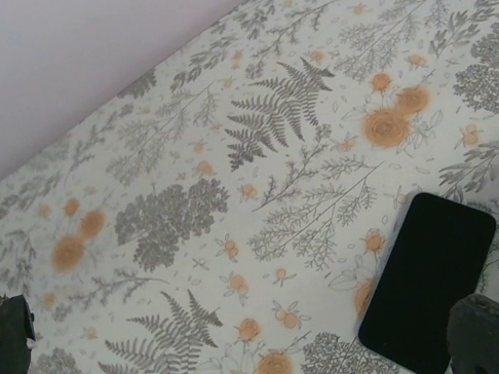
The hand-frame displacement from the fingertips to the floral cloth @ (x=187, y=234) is 4.9 centimeters to the left, 18.9 centimeters down and 30.9 centimeters forward.
